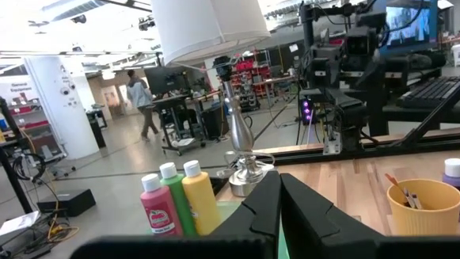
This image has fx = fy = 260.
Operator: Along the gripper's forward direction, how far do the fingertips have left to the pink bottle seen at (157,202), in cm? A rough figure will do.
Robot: around 26 centimetres
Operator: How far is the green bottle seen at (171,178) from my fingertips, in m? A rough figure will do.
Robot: around 0.38 metres
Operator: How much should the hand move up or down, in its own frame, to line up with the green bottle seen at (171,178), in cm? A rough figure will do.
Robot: 17 centimetres down
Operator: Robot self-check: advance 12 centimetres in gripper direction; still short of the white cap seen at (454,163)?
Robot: yep
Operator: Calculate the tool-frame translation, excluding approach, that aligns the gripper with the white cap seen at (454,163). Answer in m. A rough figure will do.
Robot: 0.24 metres right; 0.08 metres down
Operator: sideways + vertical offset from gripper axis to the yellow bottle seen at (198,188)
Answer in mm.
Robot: 113 millimetres left; 184 millimetres down
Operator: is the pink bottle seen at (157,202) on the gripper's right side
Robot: nope
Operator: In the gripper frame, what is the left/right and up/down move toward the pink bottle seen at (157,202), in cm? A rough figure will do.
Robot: 17 centimetres left; 19 centimetres down
